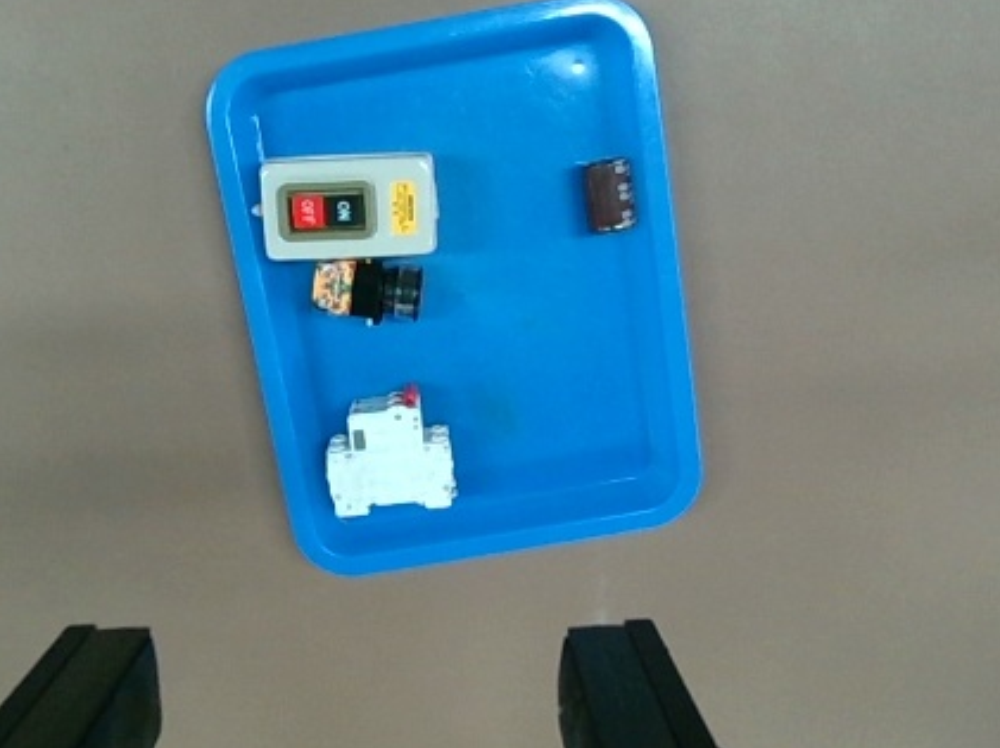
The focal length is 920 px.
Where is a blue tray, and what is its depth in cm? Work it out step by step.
Pixel: (545, 350)
Opposite edges: (419, 24), (507, 549)
Apparent span = sqrt((507 - 419)^2 + (549 - 24)^2) = 532 px
Real span ≈ 33.0 cm
Distance from the camera = focal length * real span / apparent span = 920 * 33.0 / 532 = 57.1 cm
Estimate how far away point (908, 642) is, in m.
0.644
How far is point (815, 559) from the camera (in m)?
0.630
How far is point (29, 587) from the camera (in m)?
0.632
